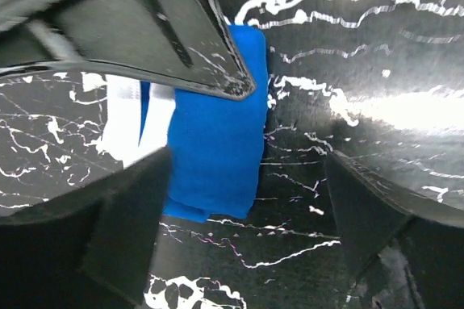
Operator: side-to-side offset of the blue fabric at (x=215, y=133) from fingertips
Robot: For the blue fabric at (x=215, y=133): 1.8 cm to the left.
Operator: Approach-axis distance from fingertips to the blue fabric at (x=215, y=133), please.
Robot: That'd be 2.0 cm.
